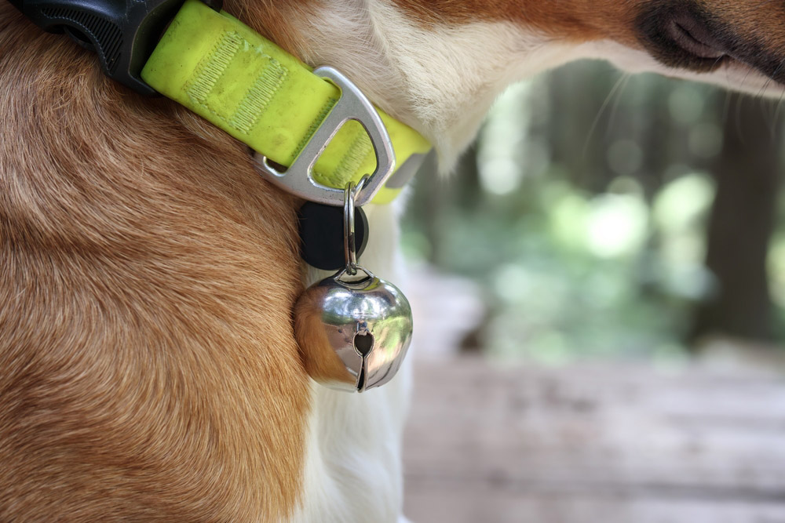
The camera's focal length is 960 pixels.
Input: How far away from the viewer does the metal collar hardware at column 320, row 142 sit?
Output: Measured from the camera, the metal collar hardware at column 320, row 142 is 234 millimeters away.
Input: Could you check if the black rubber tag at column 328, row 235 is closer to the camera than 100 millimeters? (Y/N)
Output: N
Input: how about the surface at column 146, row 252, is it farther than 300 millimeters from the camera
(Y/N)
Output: N
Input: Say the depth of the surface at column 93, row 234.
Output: Measured from the camera, the surface at column 93, row 234 is 226 millimeters away.
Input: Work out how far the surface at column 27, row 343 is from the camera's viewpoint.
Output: From the lens, the surface at column 27, row 343 is about 222 millimeters away.
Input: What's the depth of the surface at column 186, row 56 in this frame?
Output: Relative to the camera, the surface at column 186, row 56 sits at a depth of 228 millimeters.
